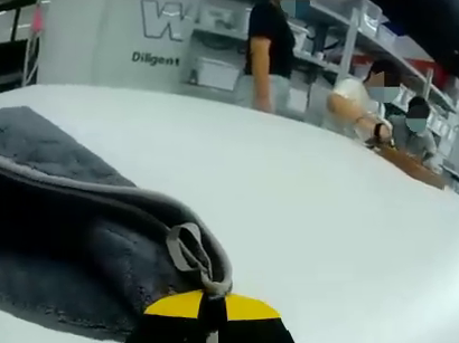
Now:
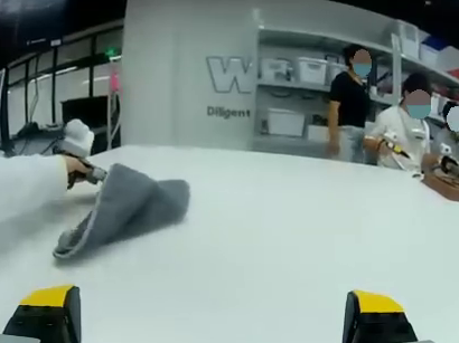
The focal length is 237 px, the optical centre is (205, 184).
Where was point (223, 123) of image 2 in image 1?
[148, 70]
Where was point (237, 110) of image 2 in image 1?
[166, 57]
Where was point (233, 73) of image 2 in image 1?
[168, 18]
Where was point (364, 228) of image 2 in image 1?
[357, 206]
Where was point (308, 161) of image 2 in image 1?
[249, 112]
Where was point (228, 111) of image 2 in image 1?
[156, 58]
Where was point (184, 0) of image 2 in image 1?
out of view
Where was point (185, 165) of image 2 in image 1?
[91, 103]
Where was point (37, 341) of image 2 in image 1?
on the gripper
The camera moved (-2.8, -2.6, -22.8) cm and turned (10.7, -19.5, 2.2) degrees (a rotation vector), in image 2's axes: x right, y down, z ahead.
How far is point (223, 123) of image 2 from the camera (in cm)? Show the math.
Same point in image 1: (148, 70)
Lens distortion: too large to triangulate
Estimated depth ≈ 281.3 cm
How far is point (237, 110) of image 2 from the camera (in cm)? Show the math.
Same point in image 1: (166, 57)
Lens distortion: too large to triangulate
Estimated depth ≈ 273.5 cm
